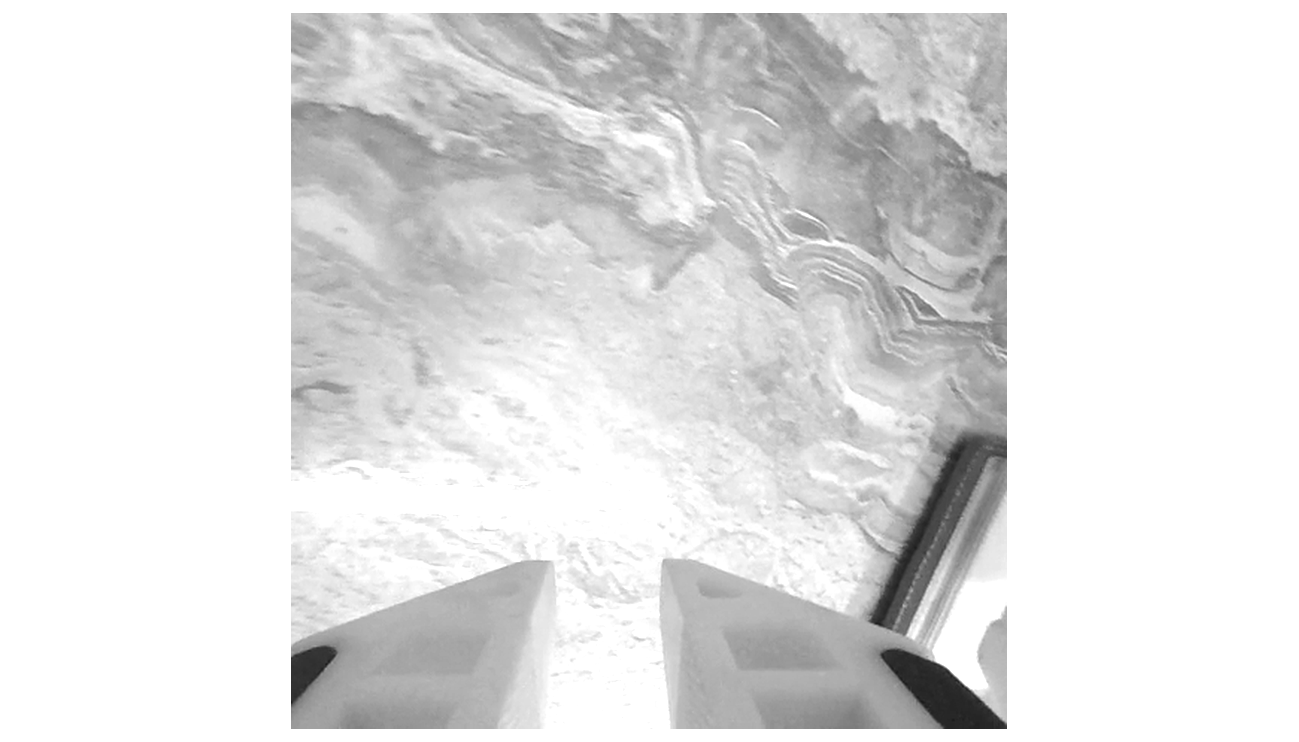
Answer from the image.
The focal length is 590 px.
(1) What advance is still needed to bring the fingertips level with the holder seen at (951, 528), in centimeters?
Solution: 9.1
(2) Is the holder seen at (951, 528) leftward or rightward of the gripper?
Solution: right
